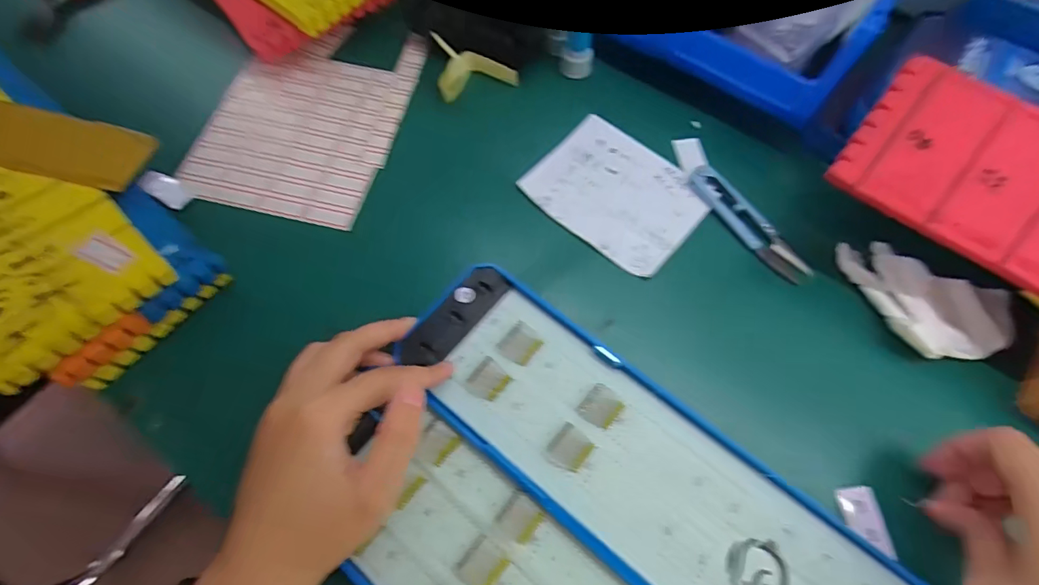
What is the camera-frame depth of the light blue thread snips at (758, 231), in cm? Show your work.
Edge pixels: (694, 168), (803, 282)
Physical size across the view: about 10.8 cm
Apparent size = sqrt((803 - 694)^2 + (282 - 168)^2) = 158 px
Focal length: about 500 px
Depth = focal length * physical size / apparent size = 500 * 10.8 / 158 = 34.2 cm
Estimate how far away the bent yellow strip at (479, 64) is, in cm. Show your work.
Edge pixels: (430, 35), (518, 76)
Physical size across the view: about 7.4 cm
Apparent size = sqrt((518 - 430)^2 + (76 - 35)^2) = 97 px
Depth = focal length * physical size / apparent size = 500 * 7.4 / 97 = 38.1 cm
